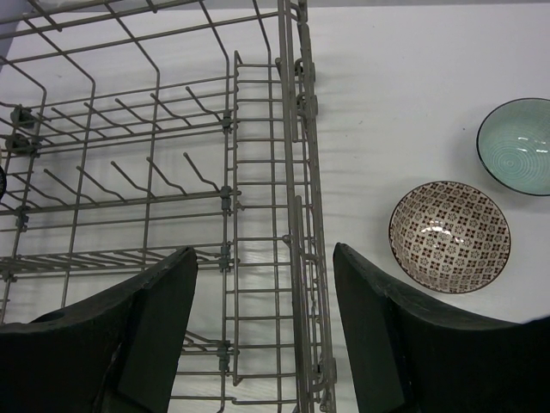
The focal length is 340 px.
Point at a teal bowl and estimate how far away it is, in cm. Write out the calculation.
Location: (514, 132)
Opposite edges: (513, 101), (513, 189)
Apparent size = 189 - 101 = 88 px
True size ≈ 9.7 cm
Depth = focal length · true size / apparent size = 340 · 9.7 / 88 = 37.5 cm
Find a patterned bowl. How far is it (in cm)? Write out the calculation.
Location: (449, 232)
Opposite edges: (449, 181), (449, 292)
Apparent size = 292 - 181 = 111 px
True size ≈ 11.5 cm
Depth = focal length · true size / apparent size = 340 · 11.5 / 111 = 35.2 cm
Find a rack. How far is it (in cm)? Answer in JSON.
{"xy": [140, 157], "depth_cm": 48.1}
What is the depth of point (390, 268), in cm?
39.8
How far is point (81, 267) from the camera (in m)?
0.445
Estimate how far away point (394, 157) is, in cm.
43.4
